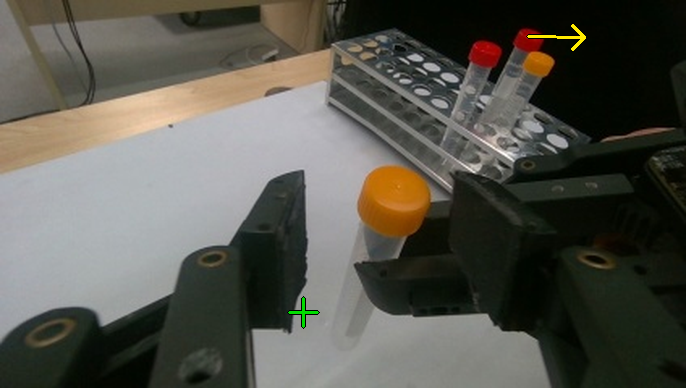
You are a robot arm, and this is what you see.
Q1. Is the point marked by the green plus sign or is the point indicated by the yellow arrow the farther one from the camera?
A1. the point indicated by the yellow arrow

